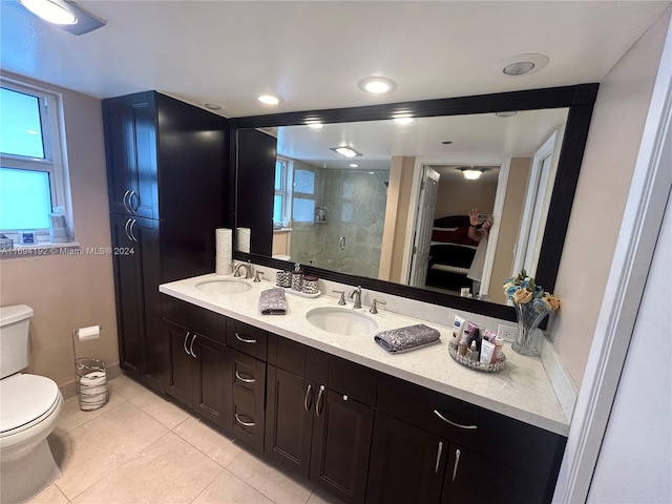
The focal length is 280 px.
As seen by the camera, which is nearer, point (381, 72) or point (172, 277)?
point (381, 72)

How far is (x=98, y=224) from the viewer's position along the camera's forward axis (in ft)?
6.60

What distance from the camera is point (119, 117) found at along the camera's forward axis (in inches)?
73.7

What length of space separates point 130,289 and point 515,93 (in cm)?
268

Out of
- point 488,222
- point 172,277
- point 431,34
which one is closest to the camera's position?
point 431,34

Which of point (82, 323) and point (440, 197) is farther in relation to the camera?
point (82, 323)

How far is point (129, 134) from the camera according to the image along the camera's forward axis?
1840 millimetres

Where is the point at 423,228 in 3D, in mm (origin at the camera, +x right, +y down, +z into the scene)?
(526, -142, 1674)

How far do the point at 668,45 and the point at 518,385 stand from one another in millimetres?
1096

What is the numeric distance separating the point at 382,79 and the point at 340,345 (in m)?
1.23

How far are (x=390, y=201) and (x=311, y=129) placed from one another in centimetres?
72

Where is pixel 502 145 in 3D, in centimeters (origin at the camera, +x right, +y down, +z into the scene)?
(85, -54, 142)

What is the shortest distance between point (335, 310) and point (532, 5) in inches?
59.5

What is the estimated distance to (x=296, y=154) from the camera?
2.04 meters

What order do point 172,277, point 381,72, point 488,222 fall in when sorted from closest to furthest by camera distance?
1. point 381,72
2. point 488,222
3. point 172,277

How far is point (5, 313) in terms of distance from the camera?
1.57m

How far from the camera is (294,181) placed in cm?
207

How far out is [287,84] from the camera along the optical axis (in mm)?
1431

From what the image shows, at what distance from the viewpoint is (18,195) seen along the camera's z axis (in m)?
1.74

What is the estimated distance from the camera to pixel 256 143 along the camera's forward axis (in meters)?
2.13

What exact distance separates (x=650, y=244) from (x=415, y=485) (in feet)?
3.92

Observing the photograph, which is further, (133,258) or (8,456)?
(133,258)

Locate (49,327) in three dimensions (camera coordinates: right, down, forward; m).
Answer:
(-1.91, 0.50, 1.86)
